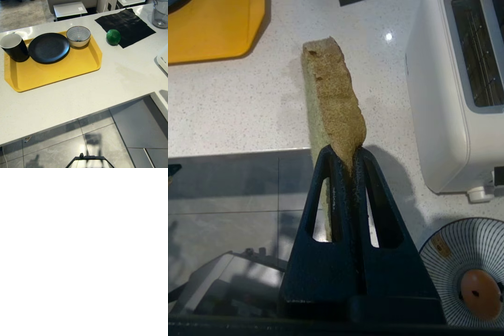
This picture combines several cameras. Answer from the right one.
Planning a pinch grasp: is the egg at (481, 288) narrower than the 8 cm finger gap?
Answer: yes
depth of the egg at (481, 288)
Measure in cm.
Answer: 35.2
